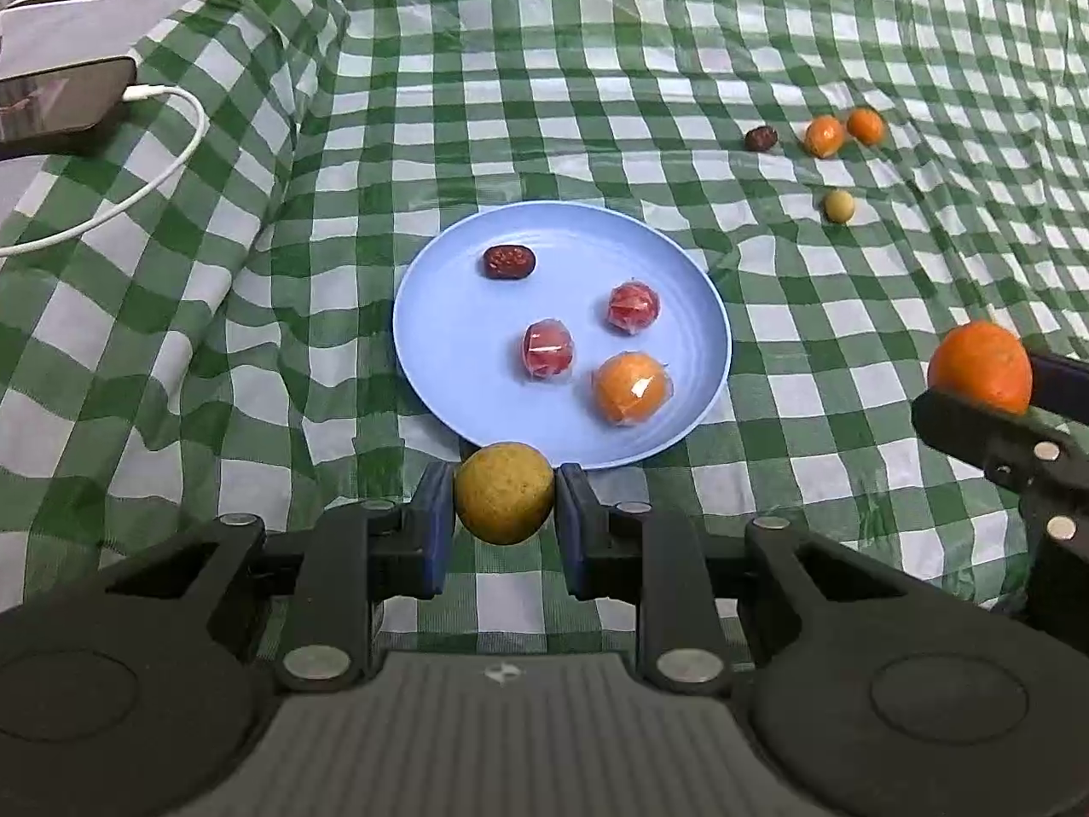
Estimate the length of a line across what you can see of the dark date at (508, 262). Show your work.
True size ≈ 3.4 cm
Endpoints: (481, 262), (535, 262)
Size in pixels = 535 - 481 = 54 px
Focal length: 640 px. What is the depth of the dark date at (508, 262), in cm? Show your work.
Depth = focal length × true size / size in pixels = 640 × 3.4 / 54 = 40.3 cm
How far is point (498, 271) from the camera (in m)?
0.398
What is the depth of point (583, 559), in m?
0.100
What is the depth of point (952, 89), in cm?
56.6
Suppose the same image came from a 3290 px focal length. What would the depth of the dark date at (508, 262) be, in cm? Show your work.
Depth = focal length × true size / size in pixels = 3290 × 3.4 / 54 = 207.1 cm
